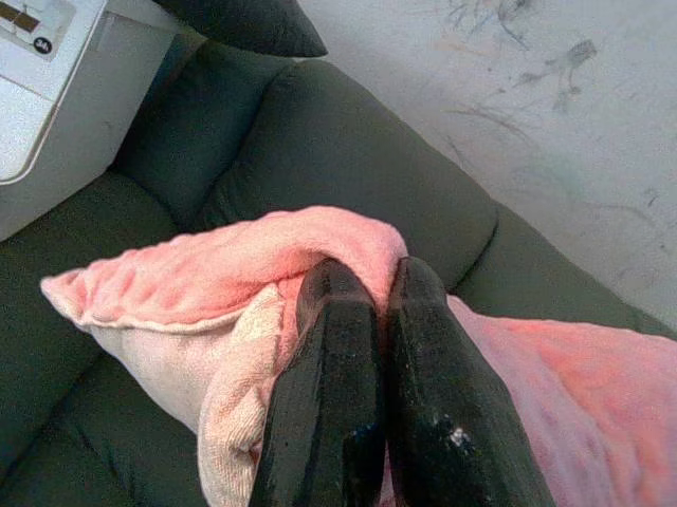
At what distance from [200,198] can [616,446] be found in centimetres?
76.9

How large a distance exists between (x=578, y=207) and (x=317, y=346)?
1245mm

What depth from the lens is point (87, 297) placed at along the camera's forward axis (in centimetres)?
18.4

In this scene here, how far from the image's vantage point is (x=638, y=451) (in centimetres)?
14.1

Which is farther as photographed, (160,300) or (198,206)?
(198,206)

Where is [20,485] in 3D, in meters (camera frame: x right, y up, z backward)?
(-0.327, -0.236, -0.435)

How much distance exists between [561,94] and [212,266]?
3.651ft

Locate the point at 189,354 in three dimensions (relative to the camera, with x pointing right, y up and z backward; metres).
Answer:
(-0.049, -0.033, -0.138)

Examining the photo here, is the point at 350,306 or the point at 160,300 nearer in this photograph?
the point at 350,306

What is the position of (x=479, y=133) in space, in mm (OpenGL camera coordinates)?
(336, 294, -1053)

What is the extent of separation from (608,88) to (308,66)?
2.382 feet

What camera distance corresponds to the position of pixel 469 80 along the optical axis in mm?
1004

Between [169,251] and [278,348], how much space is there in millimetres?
94

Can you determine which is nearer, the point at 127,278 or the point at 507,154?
the point at 127,278

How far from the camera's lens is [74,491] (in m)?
0.465

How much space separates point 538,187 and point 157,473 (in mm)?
1040

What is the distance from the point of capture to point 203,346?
0.439 feet

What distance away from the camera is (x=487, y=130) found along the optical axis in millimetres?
1051

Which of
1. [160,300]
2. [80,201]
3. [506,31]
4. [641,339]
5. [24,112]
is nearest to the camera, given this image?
[160,300]

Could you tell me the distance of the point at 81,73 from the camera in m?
0.377

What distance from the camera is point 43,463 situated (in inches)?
18.29

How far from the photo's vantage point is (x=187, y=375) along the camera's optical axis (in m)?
0.139

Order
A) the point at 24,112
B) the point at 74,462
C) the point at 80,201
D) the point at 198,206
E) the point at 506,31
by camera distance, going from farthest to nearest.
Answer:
1. the point at 506,31
2. the point at 198,206
3. the point at 80,201
4. the point at 74,462
5. the point at 24,112
